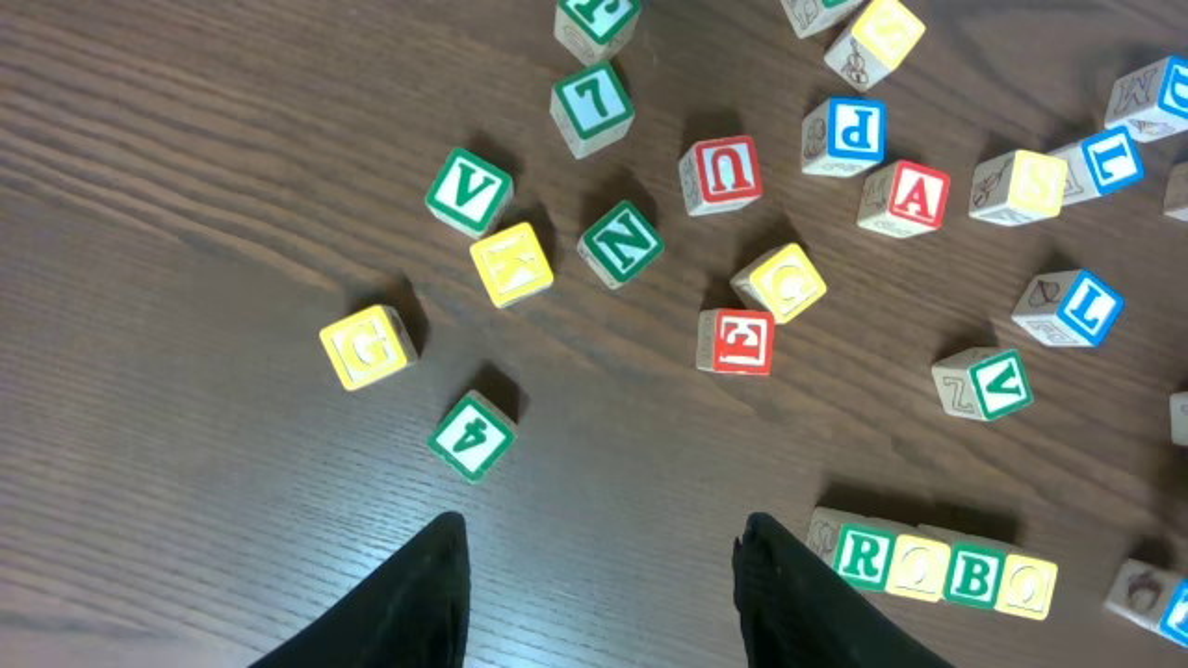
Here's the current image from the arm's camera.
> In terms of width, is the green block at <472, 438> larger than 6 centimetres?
No
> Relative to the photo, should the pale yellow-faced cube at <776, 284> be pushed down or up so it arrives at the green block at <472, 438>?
Down
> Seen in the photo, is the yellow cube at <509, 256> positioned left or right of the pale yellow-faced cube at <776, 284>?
Left
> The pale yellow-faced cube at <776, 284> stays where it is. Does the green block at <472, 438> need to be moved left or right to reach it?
Right
